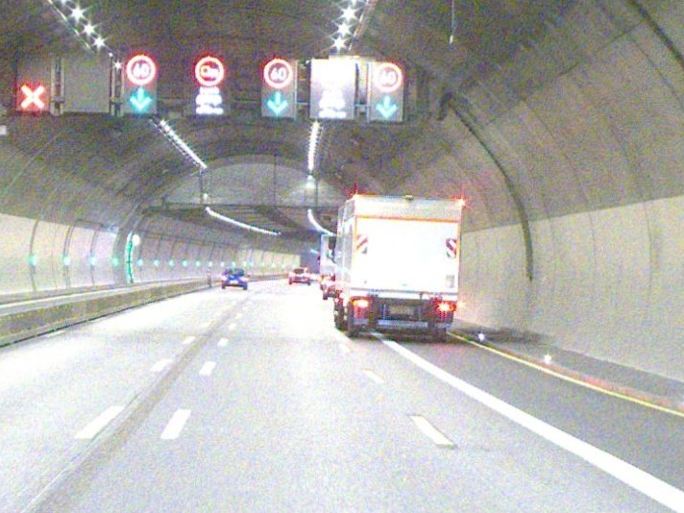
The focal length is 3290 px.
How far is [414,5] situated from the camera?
72936 millimetres

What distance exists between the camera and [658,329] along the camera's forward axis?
61146mm

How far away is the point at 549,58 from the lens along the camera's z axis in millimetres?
64757

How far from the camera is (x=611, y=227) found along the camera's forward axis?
71910mm

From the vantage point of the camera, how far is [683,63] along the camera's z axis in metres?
49.5

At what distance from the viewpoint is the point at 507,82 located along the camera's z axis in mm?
75241

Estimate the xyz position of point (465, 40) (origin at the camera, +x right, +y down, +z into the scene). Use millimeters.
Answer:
(2760, -4790, 73644)

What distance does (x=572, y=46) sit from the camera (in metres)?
60.1

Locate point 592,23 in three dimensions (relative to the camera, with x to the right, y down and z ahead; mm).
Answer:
(4140, -3829, 54493)

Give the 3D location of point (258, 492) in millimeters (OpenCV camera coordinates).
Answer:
(-560, 1587, 22249)

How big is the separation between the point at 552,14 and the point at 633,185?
8.15 meters

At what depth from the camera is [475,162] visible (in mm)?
76524

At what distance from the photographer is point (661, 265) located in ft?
205
